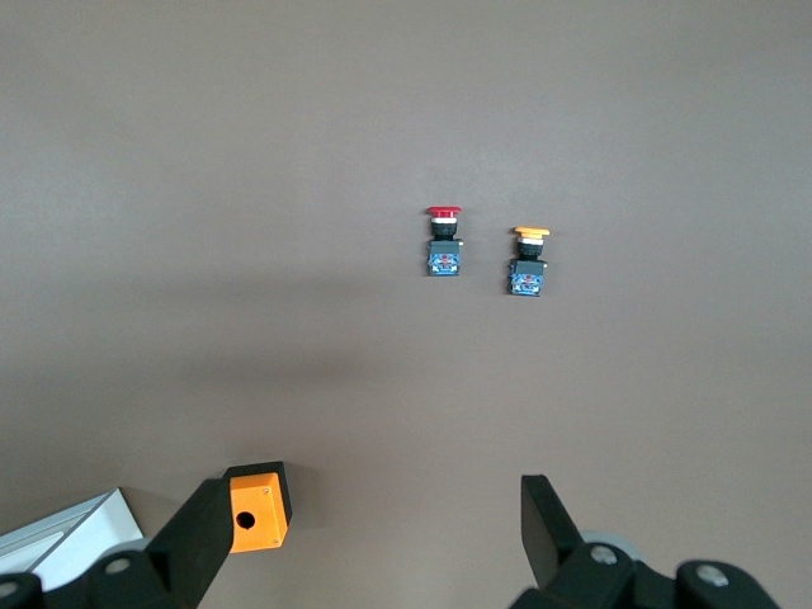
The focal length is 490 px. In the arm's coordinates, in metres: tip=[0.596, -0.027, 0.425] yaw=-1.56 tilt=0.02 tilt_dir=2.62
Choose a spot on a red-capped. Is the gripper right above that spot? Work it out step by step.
Red-capped: pixel (440, 209)
Spot straight below the gripper: (400, 309)
Offset right in the picture ~ 0.048 m
Offset up in the picture ~ 0.113 m
Picture right, in the arm's axes = (cos(yaw), sin(yaw)) = (cos(-1.56), sin(-1.56)) = (0.011, -1.000)
Picture up, in the arm's axes = (-sin(yaw), cos(yaw)) = (1.000, 0.011)
Move = offset right * picture right + offset up * picture up = 0.048 * (0.011, -1.000) + 0.113 * (1.000, 0.011) = (0.114, -0.047) m
Goal = tip + move = (0.596, -0.027) + (0.114, -0.047) = (0.710, -0.074) m
Length of the move = sqrt(0.114**2 + (-0.047)**2) = 0.123 m
Lined up (within 0.02 m)? 0.123 >= 0.02, so no
